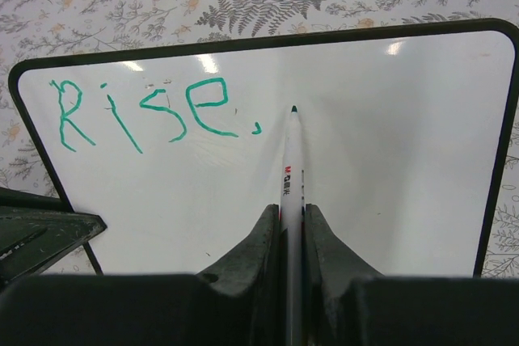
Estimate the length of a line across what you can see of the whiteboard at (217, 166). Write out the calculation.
Actual span: about 29.7 cm
Endpoints: (53, 178), (506, 145)
Span in pixels = sqrt((506 - 53)^2 + (178 - 145)^2) = 454 px
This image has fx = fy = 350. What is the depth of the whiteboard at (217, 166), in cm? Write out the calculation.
Depth = focal length * actual span / span in pixels = 350 * 29.7 / 454 = 22.9 cm
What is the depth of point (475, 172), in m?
0.212
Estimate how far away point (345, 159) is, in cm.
21.6
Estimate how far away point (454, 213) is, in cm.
22.5
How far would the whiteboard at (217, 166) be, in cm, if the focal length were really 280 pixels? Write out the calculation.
Depth = focal length * actual span / span in pixels = 280 * 29.7 / 454 = 18.3 cm
